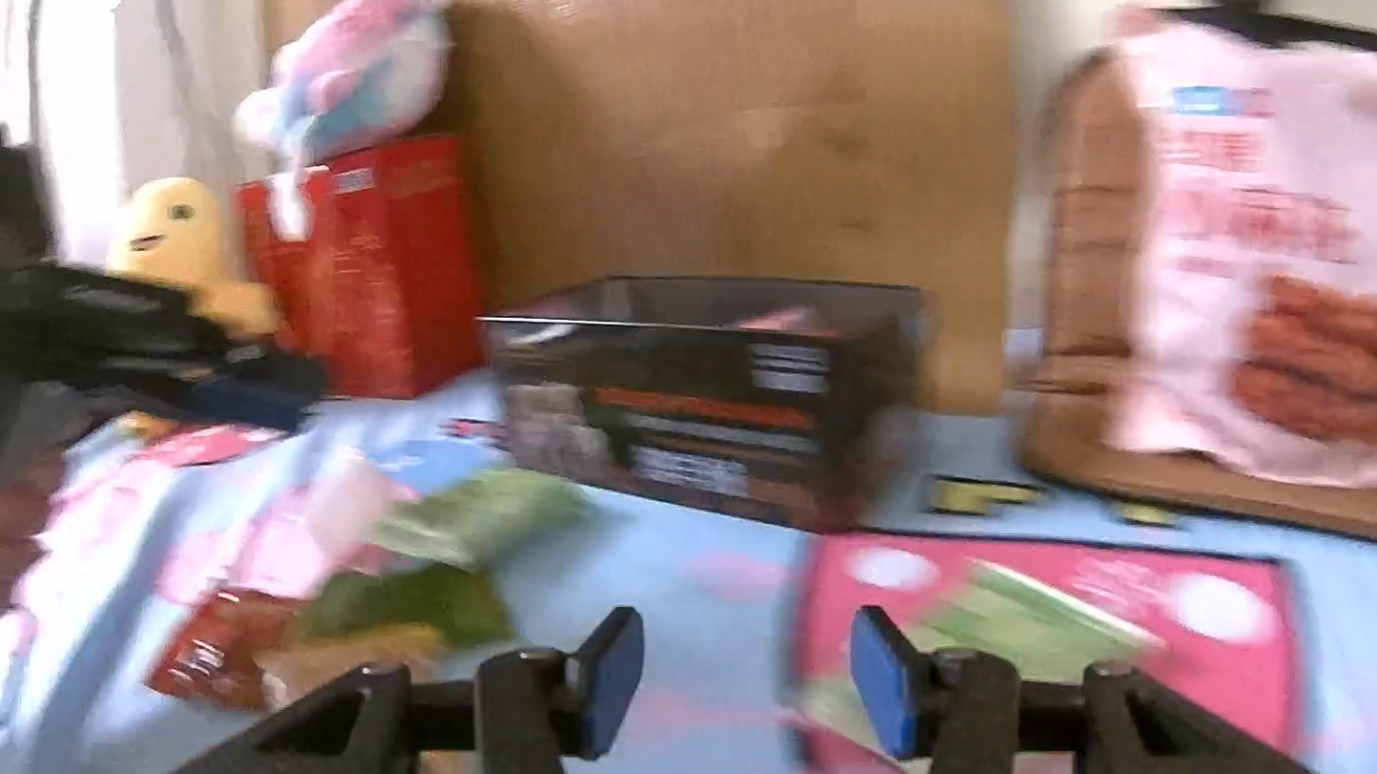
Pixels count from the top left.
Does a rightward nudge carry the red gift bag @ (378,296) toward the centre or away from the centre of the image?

toward the centre

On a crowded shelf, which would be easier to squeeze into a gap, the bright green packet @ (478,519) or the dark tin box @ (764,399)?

the bright green packet

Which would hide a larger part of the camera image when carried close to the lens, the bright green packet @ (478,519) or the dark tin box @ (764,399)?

the dark tin box

